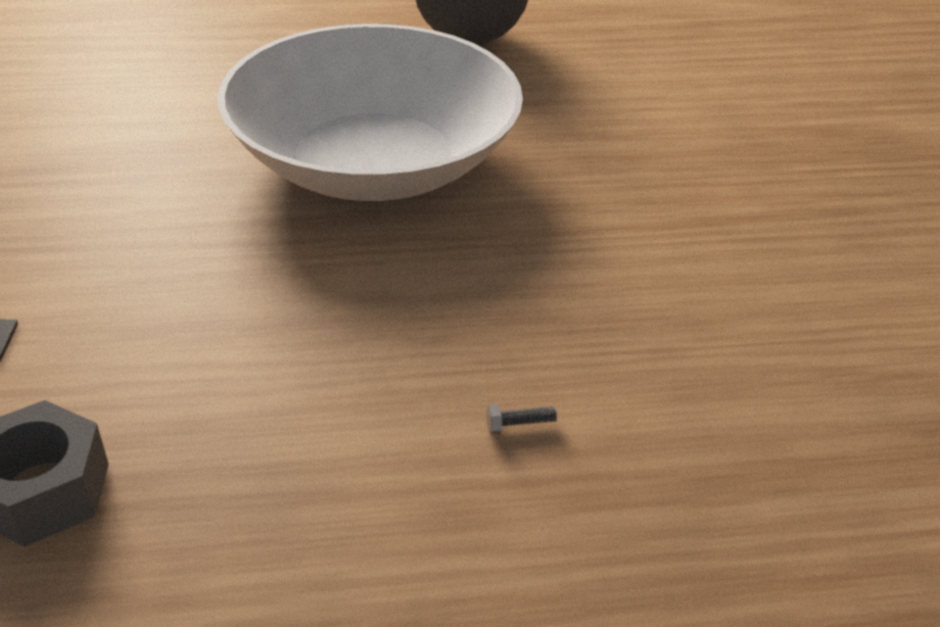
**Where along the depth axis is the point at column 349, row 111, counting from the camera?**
0.518m

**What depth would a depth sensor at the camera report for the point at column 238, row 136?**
0.436m

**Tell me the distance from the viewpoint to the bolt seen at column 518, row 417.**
0.361m

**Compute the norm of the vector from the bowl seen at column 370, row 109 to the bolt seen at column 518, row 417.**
0.223m

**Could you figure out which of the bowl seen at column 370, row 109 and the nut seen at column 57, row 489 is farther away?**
the bowl

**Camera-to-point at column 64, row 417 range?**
0.334m

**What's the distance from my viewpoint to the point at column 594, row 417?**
0.371m

